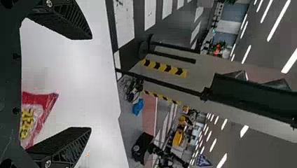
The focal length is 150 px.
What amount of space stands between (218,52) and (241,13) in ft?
16.814

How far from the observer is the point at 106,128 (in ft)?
2.357

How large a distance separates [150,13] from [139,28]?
0.412 m

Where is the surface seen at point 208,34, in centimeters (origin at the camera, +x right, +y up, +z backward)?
(448.7, 365.9, -1135.1)

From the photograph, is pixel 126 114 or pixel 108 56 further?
pixel 126 114

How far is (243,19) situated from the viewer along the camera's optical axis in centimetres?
1234.0

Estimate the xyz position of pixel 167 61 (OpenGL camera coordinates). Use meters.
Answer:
(0.330, 0.380, -2.621)

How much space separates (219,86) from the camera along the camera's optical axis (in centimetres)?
150.2

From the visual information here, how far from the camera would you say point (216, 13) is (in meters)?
12.831

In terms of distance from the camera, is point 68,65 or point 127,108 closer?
point 68,65

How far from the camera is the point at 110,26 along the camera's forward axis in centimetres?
167.2

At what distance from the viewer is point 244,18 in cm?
1228.3

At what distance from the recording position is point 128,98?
2.540m

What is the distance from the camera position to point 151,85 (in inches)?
110.67

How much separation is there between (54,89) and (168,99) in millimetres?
2485

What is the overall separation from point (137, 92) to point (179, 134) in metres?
7.593
